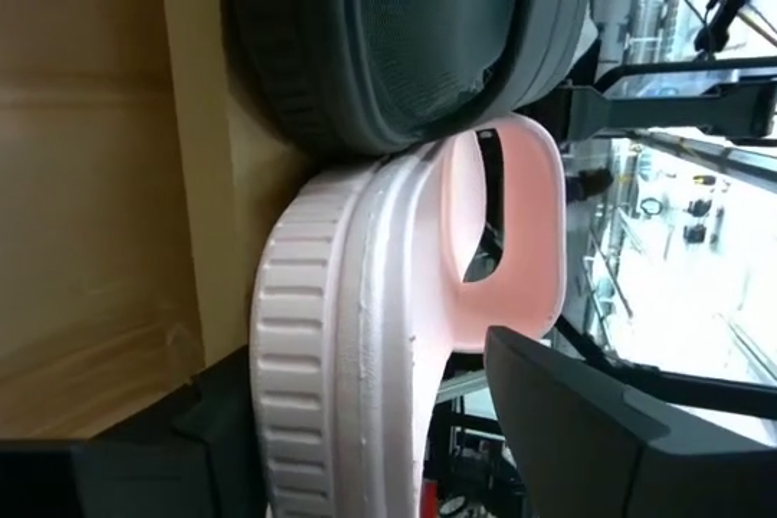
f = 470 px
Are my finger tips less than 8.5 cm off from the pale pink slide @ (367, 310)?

Yes.

